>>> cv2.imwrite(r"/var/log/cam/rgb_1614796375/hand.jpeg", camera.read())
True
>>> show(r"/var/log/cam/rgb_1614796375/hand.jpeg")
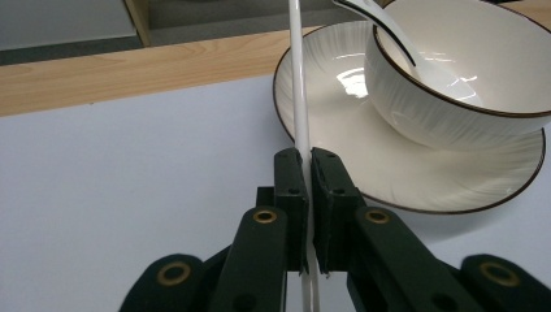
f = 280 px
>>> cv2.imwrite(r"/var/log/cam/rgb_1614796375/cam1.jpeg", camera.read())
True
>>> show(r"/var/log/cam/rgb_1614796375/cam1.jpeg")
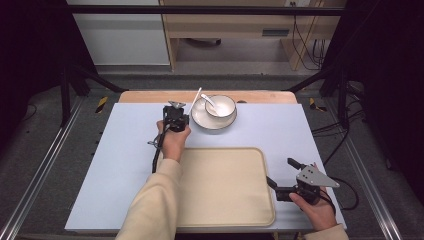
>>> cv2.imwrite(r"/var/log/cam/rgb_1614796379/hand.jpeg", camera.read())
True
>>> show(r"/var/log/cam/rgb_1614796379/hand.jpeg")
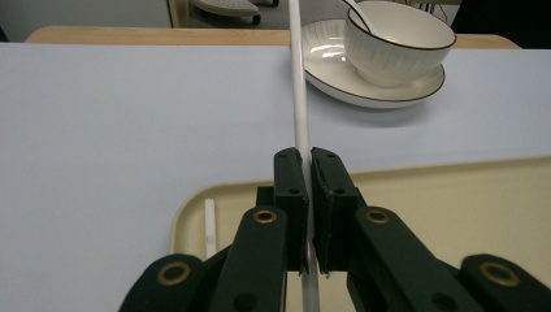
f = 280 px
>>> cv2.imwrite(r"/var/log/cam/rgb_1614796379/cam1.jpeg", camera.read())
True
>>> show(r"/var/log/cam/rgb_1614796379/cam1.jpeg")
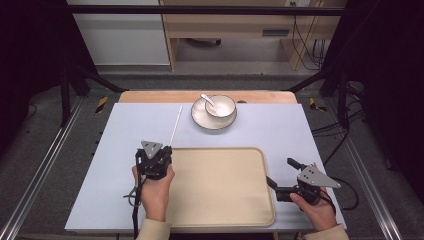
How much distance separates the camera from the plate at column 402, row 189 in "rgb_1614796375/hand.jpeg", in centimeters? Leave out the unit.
17.4
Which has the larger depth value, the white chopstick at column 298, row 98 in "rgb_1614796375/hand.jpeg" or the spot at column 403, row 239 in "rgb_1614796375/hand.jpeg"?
white chopstick at column 298, row 98 in "rgb_1614796375/hand.jpeg"
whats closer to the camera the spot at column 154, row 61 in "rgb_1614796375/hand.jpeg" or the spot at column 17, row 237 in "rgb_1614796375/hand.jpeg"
spot at column 17, row 237 in "rgb_1614796375/hand.jpeg"
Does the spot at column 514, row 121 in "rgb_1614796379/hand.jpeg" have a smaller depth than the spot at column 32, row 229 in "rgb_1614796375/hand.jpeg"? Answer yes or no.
no
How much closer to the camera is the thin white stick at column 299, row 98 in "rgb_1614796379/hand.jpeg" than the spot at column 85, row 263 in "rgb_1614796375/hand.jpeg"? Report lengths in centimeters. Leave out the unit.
2.0
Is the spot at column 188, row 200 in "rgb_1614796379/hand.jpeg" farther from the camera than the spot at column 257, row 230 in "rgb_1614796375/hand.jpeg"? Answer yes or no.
yes
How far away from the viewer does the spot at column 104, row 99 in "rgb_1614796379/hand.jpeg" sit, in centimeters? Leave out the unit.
27.5
